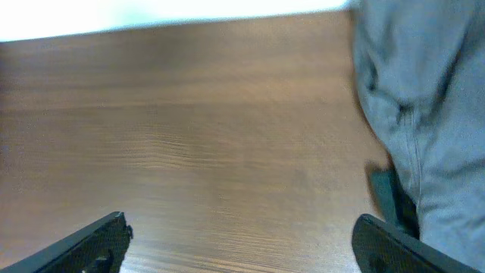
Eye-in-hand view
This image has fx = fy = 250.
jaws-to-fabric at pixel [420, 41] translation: Right by 22 cm, up by 5 cm and forward by 25 cm
